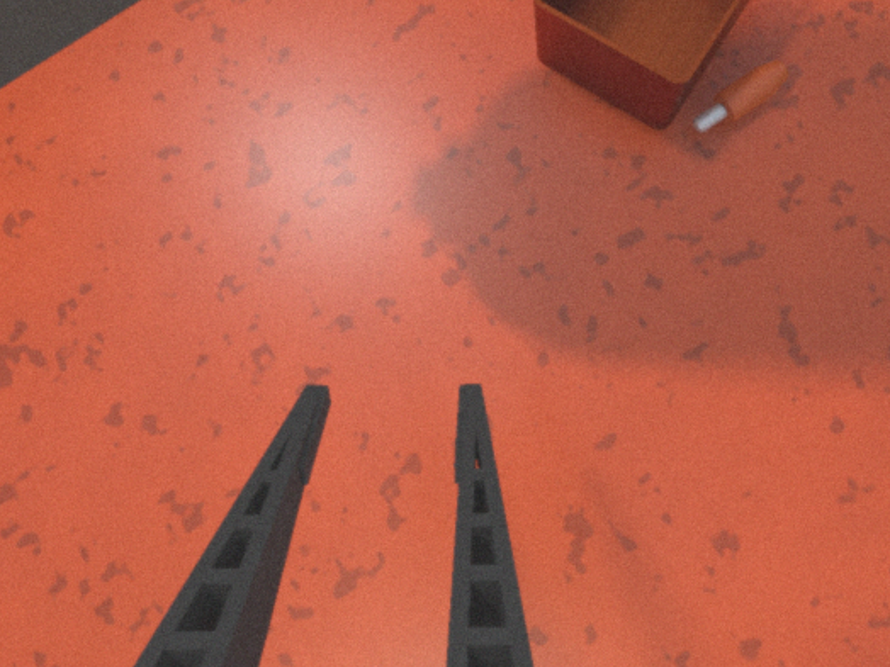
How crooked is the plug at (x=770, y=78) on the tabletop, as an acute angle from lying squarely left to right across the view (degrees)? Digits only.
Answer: 34
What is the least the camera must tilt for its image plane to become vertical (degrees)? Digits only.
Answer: 80
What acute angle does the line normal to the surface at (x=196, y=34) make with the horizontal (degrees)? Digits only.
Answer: 90
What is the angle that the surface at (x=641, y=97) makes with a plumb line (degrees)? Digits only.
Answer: 0
